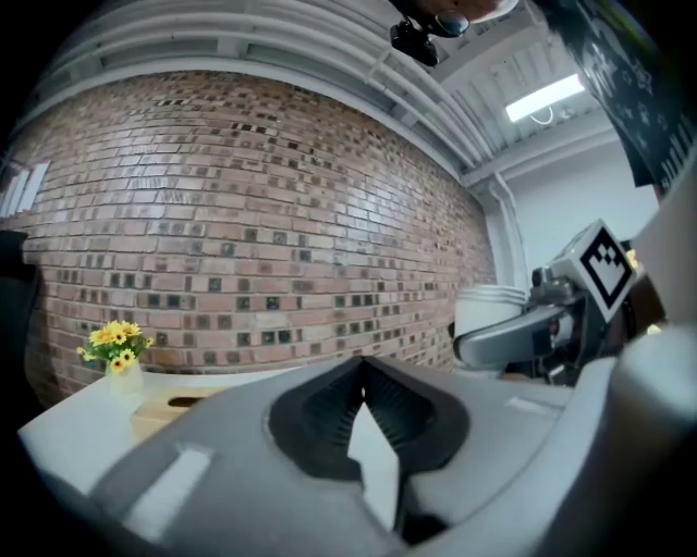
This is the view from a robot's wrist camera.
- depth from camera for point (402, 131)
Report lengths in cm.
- Maybe 113.6 cm.
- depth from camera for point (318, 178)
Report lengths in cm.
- Maybe 66.4 cm.
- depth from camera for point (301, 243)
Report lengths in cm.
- Maybe 59.2 cm.
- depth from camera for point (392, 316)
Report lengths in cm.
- Maybe 77.9 cm.
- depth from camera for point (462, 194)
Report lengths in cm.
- Maybe 162.2 cm.
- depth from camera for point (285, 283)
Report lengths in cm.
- Maybe 54.6 cm.
